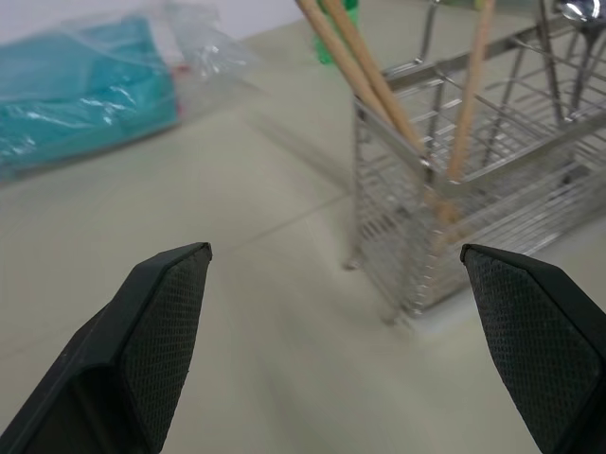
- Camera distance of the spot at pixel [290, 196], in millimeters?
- around 355 millimeters
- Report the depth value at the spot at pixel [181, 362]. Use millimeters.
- around 78 millimeters
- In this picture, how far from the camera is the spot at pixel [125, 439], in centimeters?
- around 6.1 centimeters
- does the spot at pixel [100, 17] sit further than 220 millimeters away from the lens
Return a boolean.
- true
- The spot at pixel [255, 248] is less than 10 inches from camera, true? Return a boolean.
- false
